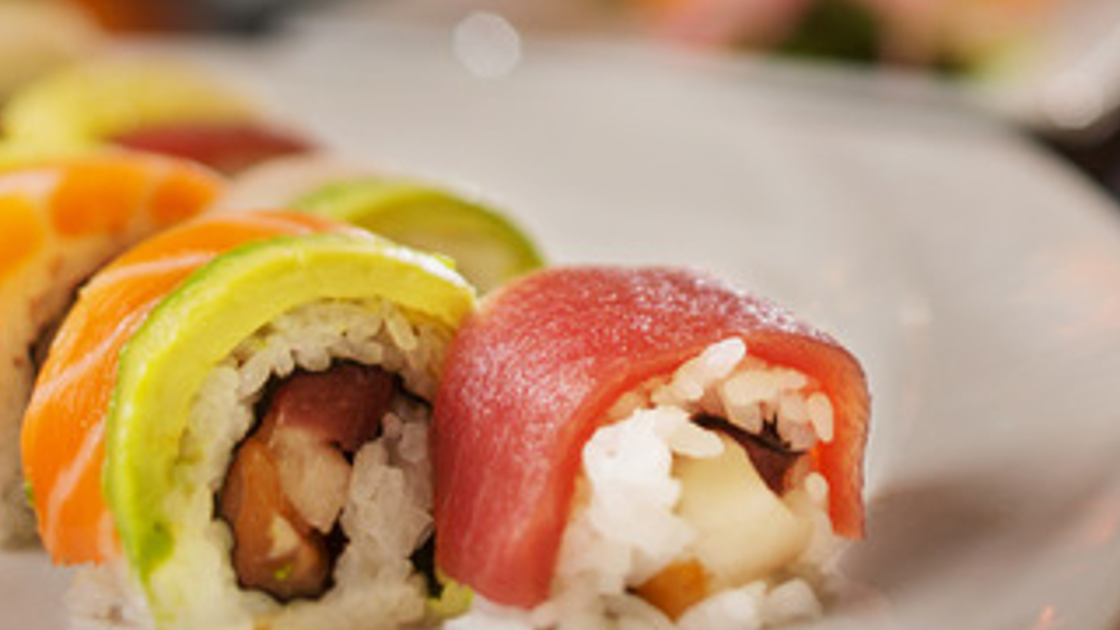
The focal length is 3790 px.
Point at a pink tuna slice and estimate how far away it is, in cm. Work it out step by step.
Location: (572, 390)
Opposite edges: (435, 467), (810, 327)
Apparent size = √((810 − 435)² + (467 − 327)²) = 400 px
Physical size ≈ 4.6 cm
Depth = focal length × physical size / apparent size = 3790 × 4.6 / 400 = 43.6 cm
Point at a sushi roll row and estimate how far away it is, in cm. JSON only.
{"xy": [260, 369], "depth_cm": 44.7}
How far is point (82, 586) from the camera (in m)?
0.455
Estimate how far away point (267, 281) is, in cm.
44.1
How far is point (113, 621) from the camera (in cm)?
44.9
